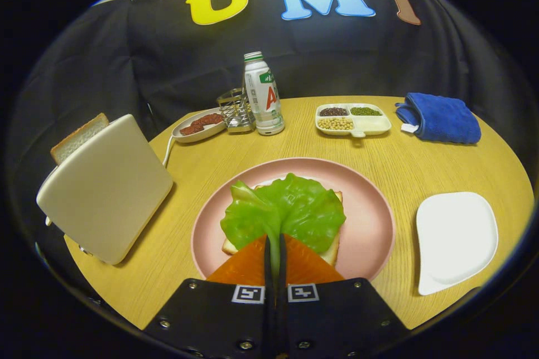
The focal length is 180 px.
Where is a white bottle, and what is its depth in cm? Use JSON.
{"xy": [260, 85], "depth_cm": 31.6}
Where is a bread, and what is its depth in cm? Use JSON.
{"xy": [330, 255], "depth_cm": 13.8}
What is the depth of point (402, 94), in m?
0.558
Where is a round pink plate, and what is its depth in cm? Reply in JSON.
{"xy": [367, 237], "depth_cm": 15.1}
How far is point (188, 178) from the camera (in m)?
0.315
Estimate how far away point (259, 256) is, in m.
0.107
